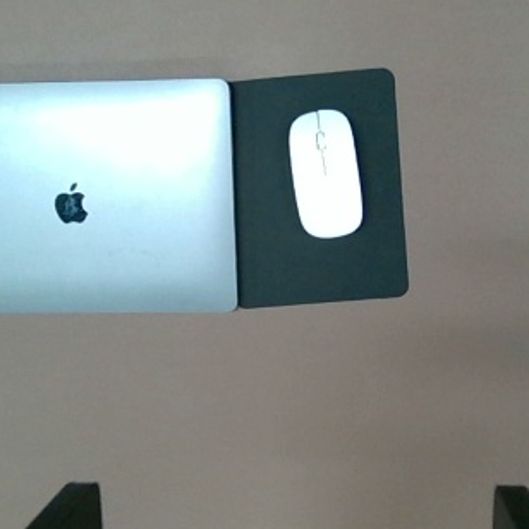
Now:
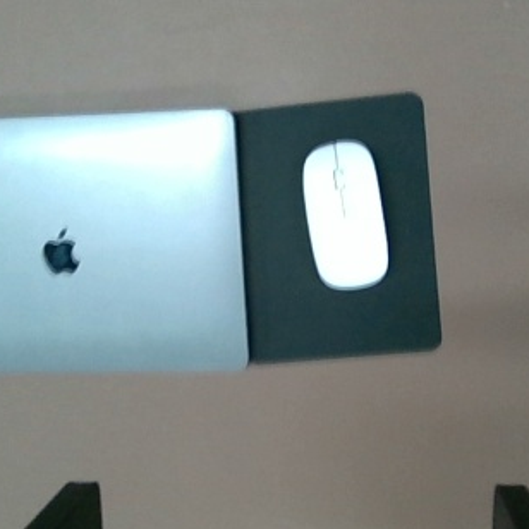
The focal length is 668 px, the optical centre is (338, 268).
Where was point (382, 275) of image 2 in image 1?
[356, 227]
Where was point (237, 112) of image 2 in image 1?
[232, 82]
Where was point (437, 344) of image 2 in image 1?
[404, 292]
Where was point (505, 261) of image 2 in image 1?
[465, 218]
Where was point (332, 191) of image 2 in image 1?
[314, 151]
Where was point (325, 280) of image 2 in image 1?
[307, 230]
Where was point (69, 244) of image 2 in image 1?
[79, 196]
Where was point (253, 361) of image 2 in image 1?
[241, 306]
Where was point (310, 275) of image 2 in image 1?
[293, 227]
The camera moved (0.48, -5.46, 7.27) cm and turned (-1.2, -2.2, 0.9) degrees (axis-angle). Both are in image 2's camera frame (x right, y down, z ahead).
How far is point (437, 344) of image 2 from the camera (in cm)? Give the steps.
Match in image 1: (404, 292)
Lens distortion: small
With the camera's turn undone = (404, 292) rotated by (1.2, 2.2, -0.9) degrees = (430, 277)
Parallax in y = 277 − 344 = -67 px
Pixels from centre = 277 − 268 = 9 px
Depth = (focal length × move down − pixels from centre × move ahead) ÷ parallax = (668 × (-5.46) − 9 × 7.27) ÷ (-67) = (-3647.28 − 65.43) ÷ (-67) = -3712.71 ÷ (-67) = 55.4 cm
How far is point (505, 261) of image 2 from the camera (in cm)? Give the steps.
Match in image 1: (465, 218)
Lens distortion: small
With the camera's turn undone = (465, 218) rotated by (1.2, 2.2, -0.9) degrees = (491, 201)
Parallax in y = 201 − 261 = -60 px
Pixels from centre = 201 − 268 = -67 px
Depth = (focal length × move down − pixels from centre × move ahead) ÷ parallax = (668 × (-5.46) − (-67) × 7.27) ÷ (-60) = (-3647.28 − (-487.09)) ÷ (-60) = -3160.19 ÷ (-60) = 52.7 cm
